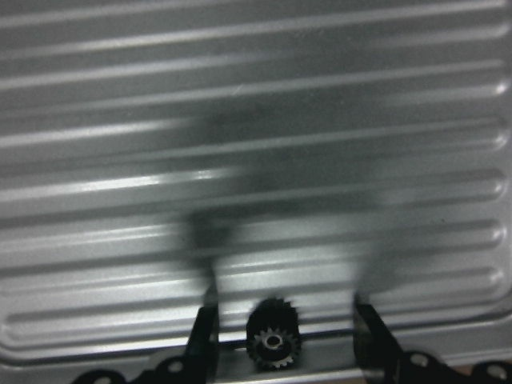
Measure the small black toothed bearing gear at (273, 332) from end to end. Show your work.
Real size ~ 2.8 cm
Opposite edges: (273, 298), (273, 368)
Apparent size = 368 - 298 = 70 px
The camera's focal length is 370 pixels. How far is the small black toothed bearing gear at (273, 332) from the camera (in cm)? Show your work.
Distance from the camera = focal length * real size / apparent size = 370 * 2.8 / 70 = 14.8 cm
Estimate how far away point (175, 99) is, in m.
0.136
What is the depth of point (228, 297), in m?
0.155
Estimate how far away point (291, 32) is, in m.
0.132
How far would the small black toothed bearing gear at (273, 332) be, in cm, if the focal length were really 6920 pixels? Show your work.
Distance from the camera = focal length * real size / apparent size = 6920 * 2.8 / 70 = 276.8 cm
